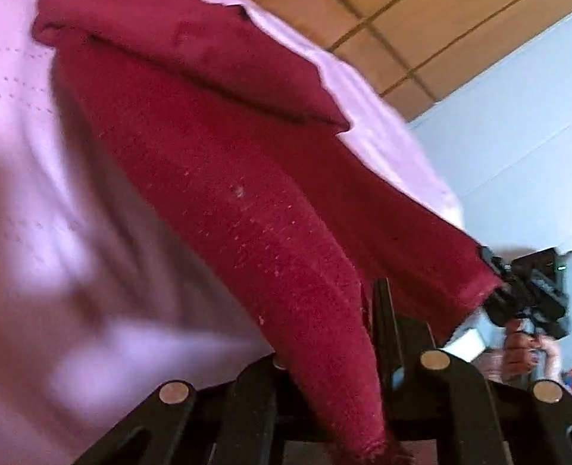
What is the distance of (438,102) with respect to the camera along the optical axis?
1402 mm

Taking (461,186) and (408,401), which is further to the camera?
(461,186)

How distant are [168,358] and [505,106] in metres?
1.532

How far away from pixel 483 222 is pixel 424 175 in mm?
586

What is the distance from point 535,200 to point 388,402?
58.98 inches

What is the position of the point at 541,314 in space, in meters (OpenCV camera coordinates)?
(0.319, 0.115, 0.375)

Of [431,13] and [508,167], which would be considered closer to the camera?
[431,13]

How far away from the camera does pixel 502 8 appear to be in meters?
0.900

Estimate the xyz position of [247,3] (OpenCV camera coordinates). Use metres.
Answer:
(-0.089, -0.419, 0.584)

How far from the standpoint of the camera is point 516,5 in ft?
2.943

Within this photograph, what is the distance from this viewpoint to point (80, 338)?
156mm

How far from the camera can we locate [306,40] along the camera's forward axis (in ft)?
2.517

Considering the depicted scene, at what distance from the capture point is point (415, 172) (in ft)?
2.948

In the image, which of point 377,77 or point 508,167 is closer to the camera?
point 377,77

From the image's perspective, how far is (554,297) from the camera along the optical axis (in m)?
0.356

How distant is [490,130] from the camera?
1.290 metres

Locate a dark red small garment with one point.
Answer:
(213,136)

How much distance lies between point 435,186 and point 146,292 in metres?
0.980
